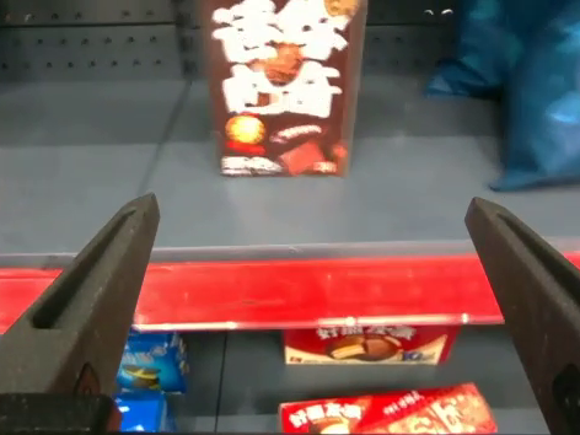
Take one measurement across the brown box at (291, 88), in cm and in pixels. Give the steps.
Actual size: about 9.0 cm
Endpoints: (210, 88), (356, 88)
Apparent size = 356 - 210 = 146 px
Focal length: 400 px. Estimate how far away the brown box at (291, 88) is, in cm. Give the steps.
Depth = focal length * actual size / apparent size = 400 * 9.0 / 146 = 24.7 cm
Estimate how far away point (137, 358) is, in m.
0.49
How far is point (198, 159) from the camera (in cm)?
30.4
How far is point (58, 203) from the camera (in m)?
0.27
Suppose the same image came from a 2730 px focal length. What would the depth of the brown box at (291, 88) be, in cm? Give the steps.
Depth = focal length * actual size / apparent size = 2730 * 9.0 / 146 = 168.3 cm
